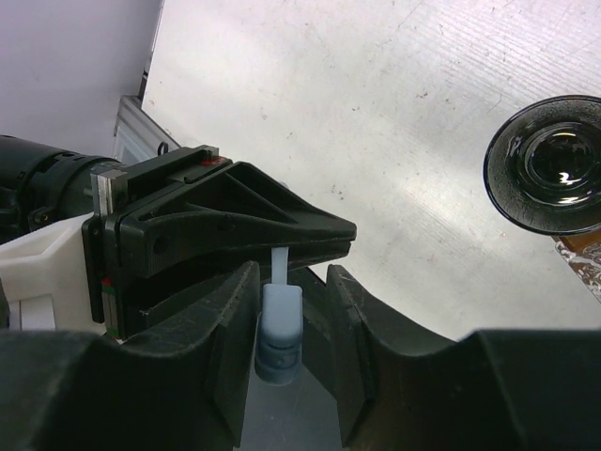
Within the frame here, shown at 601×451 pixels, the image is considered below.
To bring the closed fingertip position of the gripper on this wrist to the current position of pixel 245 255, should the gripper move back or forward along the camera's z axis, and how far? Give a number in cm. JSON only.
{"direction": "forward", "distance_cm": 3.3}

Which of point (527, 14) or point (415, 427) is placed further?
point (527, 14)

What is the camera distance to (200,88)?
0.59m

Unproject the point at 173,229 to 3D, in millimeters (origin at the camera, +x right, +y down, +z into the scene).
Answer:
(-50, 2, 148)

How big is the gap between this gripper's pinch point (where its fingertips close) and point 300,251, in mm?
48

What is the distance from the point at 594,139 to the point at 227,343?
0.955 feet

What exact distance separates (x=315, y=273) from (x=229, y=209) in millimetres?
331

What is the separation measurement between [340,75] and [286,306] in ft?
1.25

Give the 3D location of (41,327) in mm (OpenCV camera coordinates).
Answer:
(-82, 33, 117)

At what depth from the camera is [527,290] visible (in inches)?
14.19

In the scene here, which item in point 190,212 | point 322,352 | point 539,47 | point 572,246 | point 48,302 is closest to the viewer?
point 48,302

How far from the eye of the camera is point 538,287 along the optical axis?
1.161 ft

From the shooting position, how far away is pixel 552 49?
1.033 feet

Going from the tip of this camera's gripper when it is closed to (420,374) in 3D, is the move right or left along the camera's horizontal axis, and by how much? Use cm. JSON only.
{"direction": "right", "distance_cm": 1.8}

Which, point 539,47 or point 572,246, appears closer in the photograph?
point 572,246

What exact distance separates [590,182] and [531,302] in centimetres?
15.4

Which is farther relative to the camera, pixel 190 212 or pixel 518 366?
pixel 190 212

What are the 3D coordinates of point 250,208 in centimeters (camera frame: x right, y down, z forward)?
(-2.6, -0.9, 20.3)

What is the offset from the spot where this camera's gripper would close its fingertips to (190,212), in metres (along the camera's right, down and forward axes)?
(-0.043, -0.023, 0.006)

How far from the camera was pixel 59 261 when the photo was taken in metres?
0.13

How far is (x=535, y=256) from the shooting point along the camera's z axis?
351 mm

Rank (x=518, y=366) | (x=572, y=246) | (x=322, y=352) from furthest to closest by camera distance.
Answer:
(x=322, y=352) > (x=572, y=246) > (x=518, y=366)

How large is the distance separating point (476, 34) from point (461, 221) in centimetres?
18.1

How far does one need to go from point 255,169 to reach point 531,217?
182 millimetres

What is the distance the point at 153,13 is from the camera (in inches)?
26.37

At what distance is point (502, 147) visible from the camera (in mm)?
243

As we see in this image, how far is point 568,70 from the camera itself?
1.020 feet
